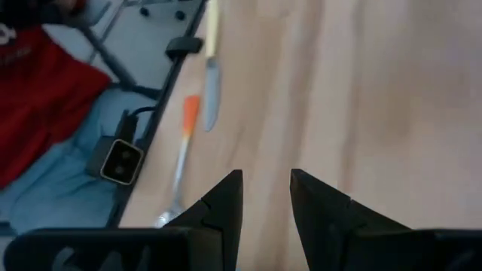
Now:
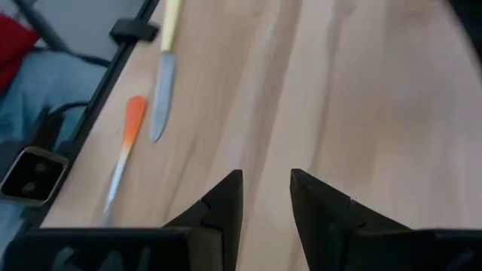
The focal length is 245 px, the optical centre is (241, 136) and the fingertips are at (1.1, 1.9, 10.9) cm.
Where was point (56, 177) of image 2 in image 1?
[136, 163]
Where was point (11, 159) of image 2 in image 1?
[108, 147]
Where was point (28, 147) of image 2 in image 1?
[117, 140]
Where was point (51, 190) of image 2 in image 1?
[133, 174]
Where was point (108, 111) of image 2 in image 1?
[169, 111]
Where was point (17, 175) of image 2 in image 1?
[111, 160]
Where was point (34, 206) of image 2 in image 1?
[124, 184]
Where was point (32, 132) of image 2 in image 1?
[119, 128]
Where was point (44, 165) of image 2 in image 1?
[128, 153]
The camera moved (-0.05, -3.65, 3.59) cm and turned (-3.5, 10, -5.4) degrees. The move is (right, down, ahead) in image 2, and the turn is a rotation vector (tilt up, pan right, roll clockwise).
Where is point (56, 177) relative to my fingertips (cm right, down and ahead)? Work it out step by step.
In image 1: (136, 163)
Lens distortion: small
Without the rotation = (136, 163) rotated by (3.5, -10, 5.4) degrees = (80, 137)
Shift in y = 137 - 177 = -40 px
Pixels from centre = 137 - 136 = 1 px
Depth = (focal length × move down - pixels from centre × move ahead) / shift = (245 × (-3.65) - 1 × 3.59) / (-40) = (-894.25 - 3.59) / (-40) = -897.84 / (-40) = 22.4 cm
Right of the camera ≈ -17.2 cm
Down from the camera ≈ 3.8 cm
From the fingertips = (right, down, depth) - fingertips = (-17.2, 3.8, 22.4) - (1.1, 1.9, 10.9) = (-18.3, 1.9, 11.5) cm
Would closing now pinch that exact spot? no
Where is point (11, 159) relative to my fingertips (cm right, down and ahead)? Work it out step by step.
In image 1: (108, 147)
Lens distortion: small
Without the rotation = (108, 147) rotated by (3.5, -10, 5.4) degrees = (46, 116)
Shift in y = 116 - 159 = -43 px
Pixels from centre = 116 - 136 = -20 px
Depth = (focal length × move down - pixels from centre × move ahead) / shift = (245 × (-3.65) - (-20) × 3.59) / (-43) = (-894.25 - (-71.8)) / (-43) = -822.45 / (-43) = 19.1 cm
Right of the camera ≈ -18.2 cm
Down from the camera ≈ 1.8 cm
From the fingertips = (right, down, depth) - fingertips = (-18.2, 1.8, 19.1) - (1.1, 1.9, 10.9) = (-19.3, -0.1, 8.2) cm
Would closing now pinch that exact spot? no
